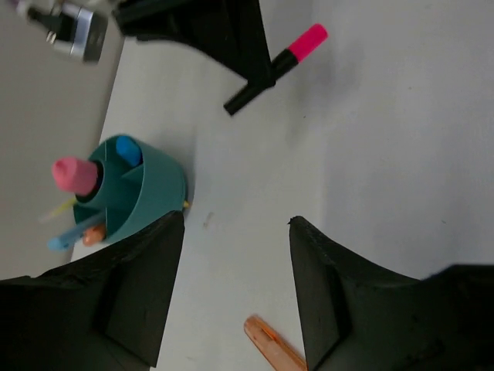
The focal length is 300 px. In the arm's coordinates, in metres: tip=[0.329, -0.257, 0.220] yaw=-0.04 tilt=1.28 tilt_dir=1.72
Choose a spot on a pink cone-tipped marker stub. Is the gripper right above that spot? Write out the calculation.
Pink cone-tipped marker stub: pixel (314, 36)
Spot straight below the gripper: (343, 262)
Error right in the picture ≈ 0.028 m, ignoring height (the point only appears left of the landing spot because of the viewpoint)
Error up in the picture ≈ 0.165 m
Picture right, in the arm's axes = (cos(yaw), sin(yaw)) = (cos(-0.04), sin(-0.04)) = (0.999, -0.040)
Picture up, in the arm's axes = (-sin(yaw), cos(yaw)) = (0.040, 0.999)
Move = error right × picture right + error up × picture up = 0.028 × (0.999, -0.040) + 0.165 × (0.040, 0.999) = (0.035, 0.164) m
Target = tip + move = (0.329, -0.257) + (0.035, 0.164) = (0.364, -0.093) m
Distance to move = √(0.035² + 0.164²) = 0.168 m
Lined up (within 0.02 m)? 0.168 ≥ 0.02, so no
